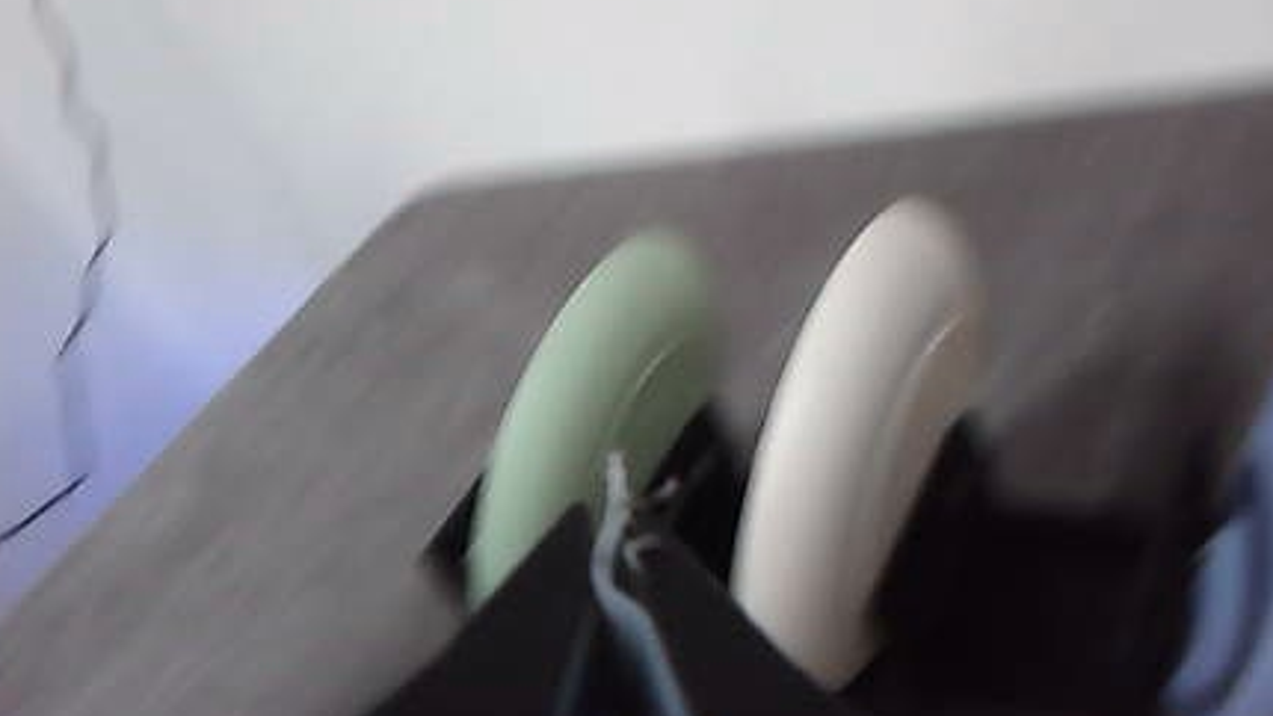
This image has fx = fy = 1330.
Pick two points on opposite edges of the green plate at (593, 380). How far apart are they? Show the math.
Actual size ≈ 19.9 cm
Opposite edges: (461, 592), (704, 259)
Size in pixels = √((704 - 461)² + (592 - 259)²) = 412 px
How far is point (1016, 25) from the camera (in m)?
0.814
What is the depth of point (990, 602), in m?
0.549
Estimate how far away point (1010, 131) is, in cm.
83.3
